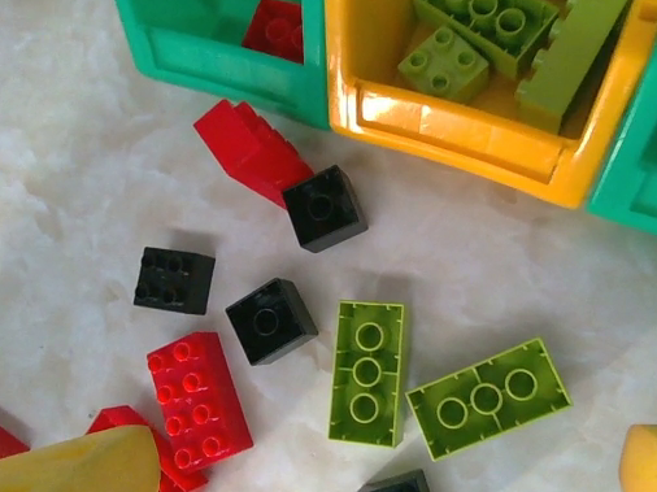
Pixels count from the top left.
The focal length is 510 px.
Q: In a mirrored copy of this image, which would be further left, the square lime brick at column 514, row 388 or the red lego at column 207, row 425?
A: The square lime brick.
Q: If I put my fingers on the left side of the red lego at column 207, row 425, from the camera's view, are they between the red lego at column 207, row 425 and the square lime brick at column 514, row 388?
A: No.
